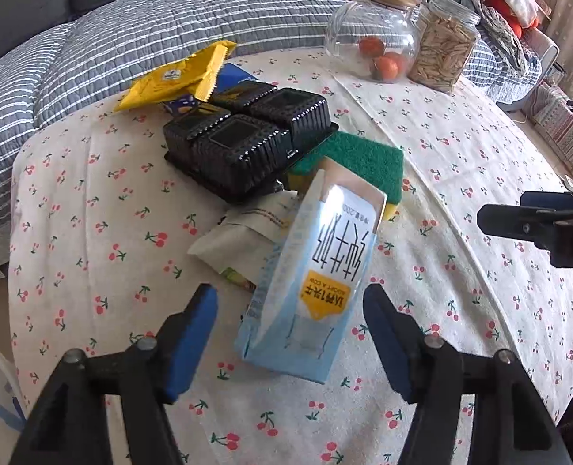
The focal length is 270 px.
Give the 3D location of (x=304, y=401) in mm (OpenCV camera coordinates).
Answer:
(11, 106, 146)

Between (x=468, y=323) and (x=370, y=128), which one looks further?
(x=370, y=128)

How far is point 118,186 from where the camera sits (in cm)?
20.7

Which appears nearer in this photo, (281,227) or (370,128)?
(281,227)

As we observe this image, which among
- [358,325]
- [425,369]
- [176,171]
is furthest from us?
[176,171]

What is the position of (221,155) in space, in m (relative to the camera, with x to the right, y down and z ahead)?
(-0.041, -0.049, 0.164)

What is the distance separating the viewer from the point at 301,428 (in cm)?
13.7

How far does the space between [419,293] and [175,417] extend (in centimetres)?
19.1

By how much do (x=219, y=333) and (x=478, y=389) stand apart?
0.147 meters

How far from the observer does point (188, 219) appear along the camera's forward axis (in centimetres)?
19.9

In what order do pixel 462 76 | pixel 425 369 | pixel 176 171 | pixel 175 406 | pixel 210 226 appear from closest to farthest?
1. pixel 425 369
2. pixel 175 406
3. pixel 210 226
4. pixel 176 171
5. pixel 462 76

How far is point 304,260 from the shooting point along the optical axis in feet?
0.421

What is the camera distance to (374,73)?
30.2 centimetres

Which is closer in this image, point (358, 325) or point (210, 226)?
point (358, 325)

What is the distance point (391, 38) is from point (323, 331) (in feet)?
1.146

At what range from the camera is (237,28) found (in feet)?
0.979

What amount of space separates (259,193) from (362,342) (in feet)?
0.402

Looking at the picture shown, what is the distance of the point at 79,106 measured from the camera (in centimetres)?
26.0

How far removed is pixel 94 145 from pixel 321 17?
376 mm

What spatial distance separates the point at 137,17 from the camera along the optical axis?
0.960ft

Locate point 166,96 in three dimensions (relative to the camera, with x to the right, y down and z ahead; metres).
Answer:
(-0.119, -0.132, 0.225)

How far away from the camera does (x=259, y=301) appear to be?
5.09 inches

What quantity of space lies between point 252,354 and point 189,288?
0.078 meters
